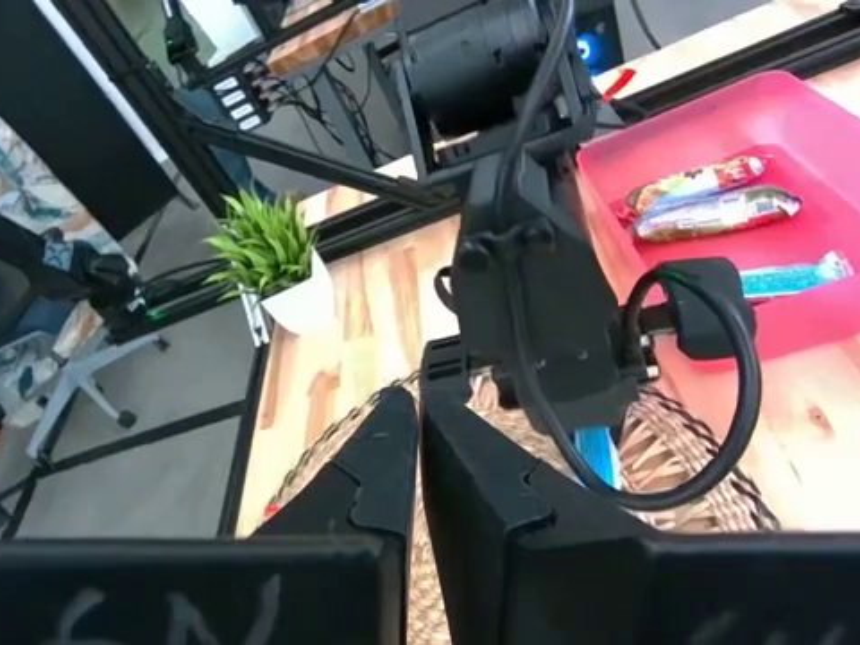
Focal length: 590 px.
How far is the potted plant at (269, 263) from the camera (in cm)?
62.6
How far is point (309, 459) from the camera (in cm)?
52.5
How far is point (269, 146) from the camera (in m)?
0.636
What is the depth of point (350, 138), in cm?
175.8
